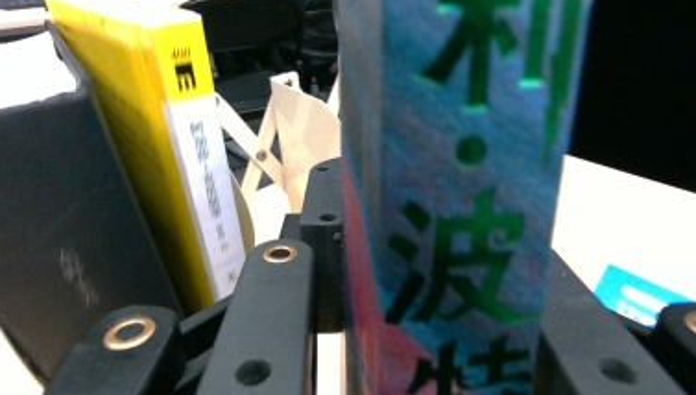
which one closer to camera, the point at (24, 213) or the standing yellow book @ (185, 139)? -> the point at (24, 213)
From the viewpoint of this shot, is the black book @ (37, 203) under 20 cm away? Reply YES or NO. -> YES
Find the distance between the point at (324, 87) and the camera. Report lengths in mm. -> 2136 mm
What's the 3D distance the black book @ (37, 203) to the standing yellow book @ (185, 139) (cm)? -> 3.9 cm
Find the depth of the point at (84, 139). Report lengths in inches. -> 3.7 in
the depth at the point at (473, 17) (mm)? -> 36 mm
